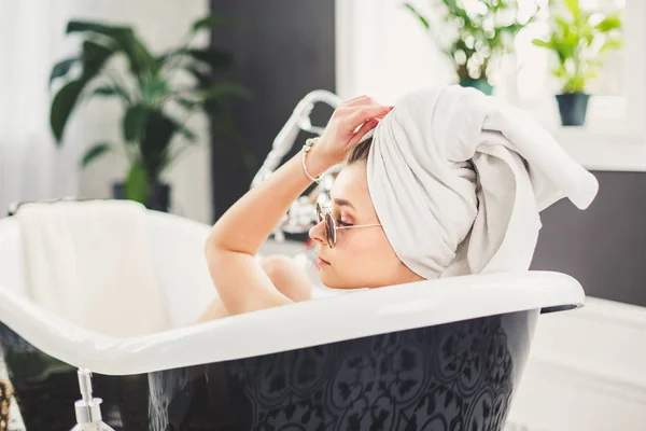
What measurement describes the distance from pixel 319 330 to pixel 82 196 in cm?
306

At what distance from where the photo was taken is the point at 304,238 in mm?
3545

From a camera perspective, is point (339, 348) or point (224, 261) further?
point (224, 261)

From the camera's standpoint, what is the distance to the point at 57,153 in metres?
3.77

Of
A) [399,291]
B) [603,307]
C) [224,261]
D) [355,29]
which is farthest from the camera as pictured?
[355,29]

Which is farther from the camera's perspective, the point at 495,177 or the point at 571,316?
the point at 571,316

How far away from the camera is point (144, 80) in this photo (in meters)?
3.64

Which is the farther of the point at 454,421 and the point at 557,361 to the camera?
the point at 557,361

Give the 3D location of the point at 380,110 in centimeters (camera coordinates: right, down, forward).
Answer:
(10, -18, 141)

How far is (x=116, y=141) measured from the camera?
4.00m

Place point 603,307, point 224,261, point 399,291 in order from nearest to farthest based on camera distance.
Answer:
point 399,291 < point 224,261 < point 603,307

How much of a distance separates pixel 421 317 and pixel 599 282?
139 cm

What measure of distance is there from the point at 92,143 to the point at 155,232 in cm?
143

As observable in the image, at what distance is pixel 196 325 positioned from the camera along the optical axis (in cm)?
112

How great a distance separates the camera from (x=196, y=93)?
3832mm

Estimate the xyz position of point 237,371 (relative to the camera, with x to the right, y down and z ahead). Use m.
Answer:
(-0.12, 0.22, 1.18)

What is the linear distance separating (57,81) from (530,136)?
2991 millimetres

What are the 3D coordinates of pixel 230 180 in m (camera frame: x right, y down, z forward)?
(-0.45, -0.17, 4.09)

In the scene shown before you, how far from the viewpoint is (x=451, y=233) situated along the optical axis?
1304 mm

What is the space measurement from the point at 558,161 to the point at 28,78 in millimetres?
2924

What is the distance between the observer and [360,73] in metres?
3.26

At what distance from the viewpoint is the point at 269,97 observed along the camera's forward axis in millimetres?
3799

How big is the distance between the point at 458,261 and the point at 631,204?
3.58 ft
